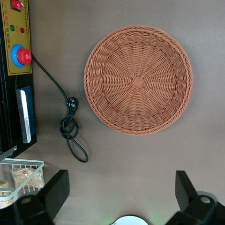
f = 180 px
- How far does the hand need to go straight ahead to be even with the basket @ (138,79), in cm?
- 38.3 cm
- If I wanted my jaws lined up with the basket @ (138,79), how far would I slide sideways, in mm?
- Right 18 mm
